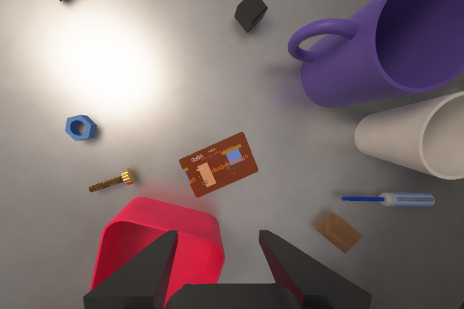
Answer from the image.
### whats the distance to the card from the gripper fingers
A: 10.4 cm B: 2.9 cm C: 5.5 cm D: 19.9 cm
A

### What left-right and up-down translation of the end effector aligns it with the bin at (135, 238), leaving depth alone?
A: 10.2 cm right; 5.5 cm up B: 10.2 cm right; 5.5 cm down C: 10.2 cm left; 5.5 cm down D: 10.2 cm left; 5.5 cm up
C

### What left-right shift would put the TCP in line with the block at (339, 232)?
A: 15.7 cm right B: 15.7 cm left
A

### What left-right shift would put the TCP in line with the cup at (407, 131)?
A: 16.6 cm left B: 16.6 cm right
B

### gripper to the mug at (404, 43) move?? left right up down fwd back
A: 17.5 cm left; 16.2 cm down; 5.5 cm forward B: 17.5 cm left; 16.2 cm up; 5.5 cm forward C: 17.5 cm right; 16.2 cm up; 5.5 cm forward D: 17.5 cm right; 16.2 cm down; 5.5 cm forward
C

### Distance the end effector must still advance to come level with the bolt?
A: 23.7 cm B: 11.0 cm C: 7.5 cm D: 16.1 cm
C

